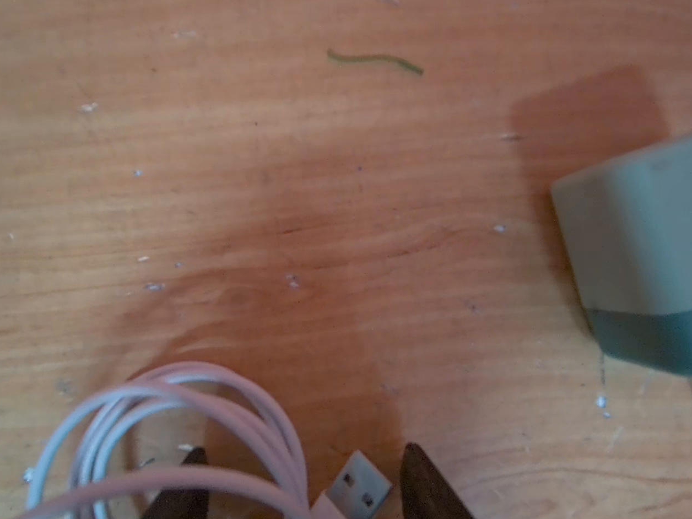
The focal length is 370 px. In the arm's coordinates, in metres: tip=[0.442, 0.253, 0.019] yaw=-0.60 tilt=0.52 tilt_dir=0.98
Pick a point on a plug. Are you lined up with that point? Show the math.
Plug: pixel (346, 506)
Spot straight below the gripper: (310, 466)
Offset right in the picture ≈ 0.010 m
Offset up in the picture ≈ -0.011 m
Picture right, in the arm's axes = (cos(yaw), sin(yaw)) = (cos(-0.60), sin(-0.60)) = (0.825, -0.565)
Picture up, in the arm's axes = (-sin(yaw), cos(yaw)) = (0.565, 0.825)
Move = offset right * picture right + offset up * picture up = 0.010 * (0.825, -0.565) + (-0.011) * (0.565, 0.825) = (0.002, -0.015) m
New position = tip + move = (0.442, 0.253) + (0.002, -0.015) = (0.444, 0.238) m
Length of the move = sqrt(0.002^2 + (-0.015)^2) = 0.015 m
Lined up (within 0.02 m)? 0.015 < 0.02, so yes
